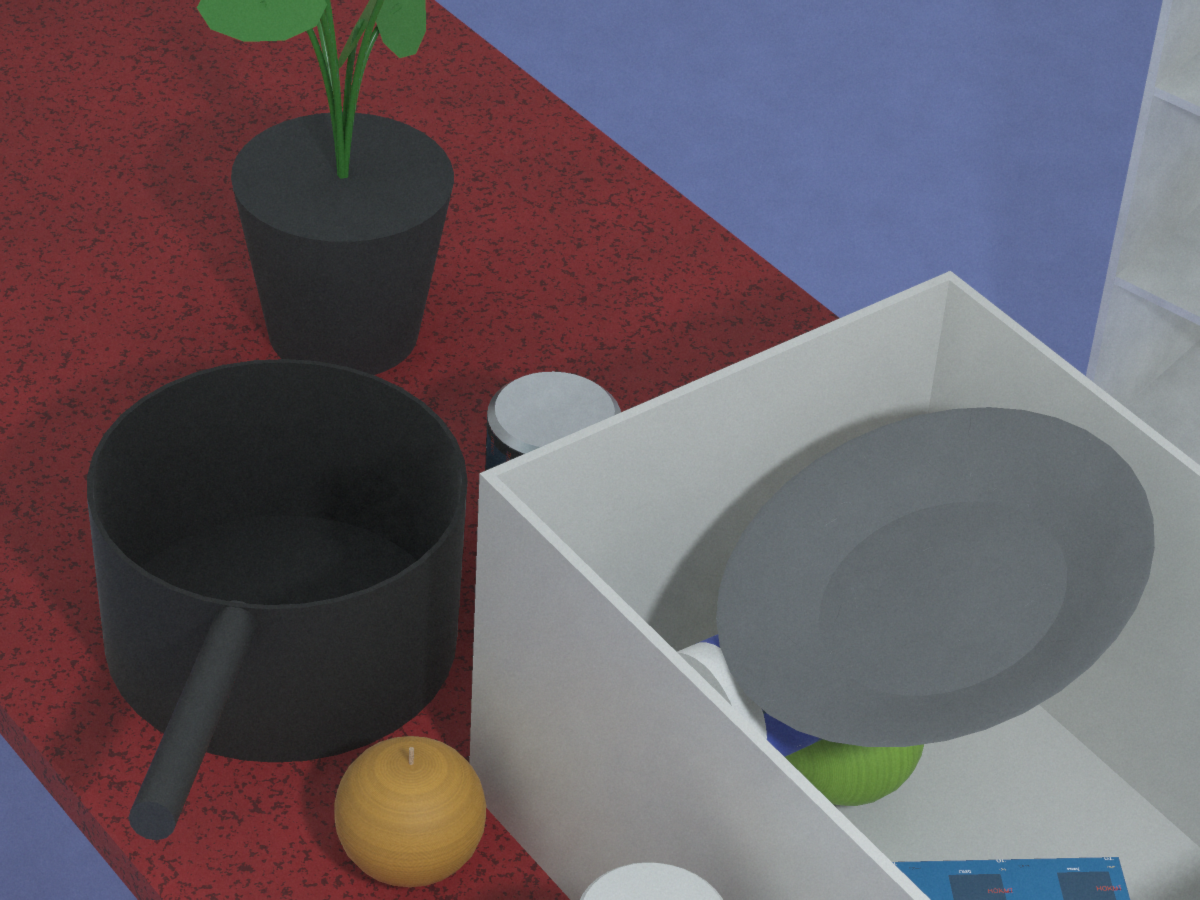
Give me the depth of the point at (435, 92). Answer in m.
2.06 metres
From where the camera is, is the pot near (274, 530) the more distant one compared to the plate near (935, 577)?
yep
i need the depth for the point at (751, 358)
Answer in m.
1.50 metres
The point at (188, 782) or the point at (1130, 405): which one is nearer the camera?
the point at (188, 782)
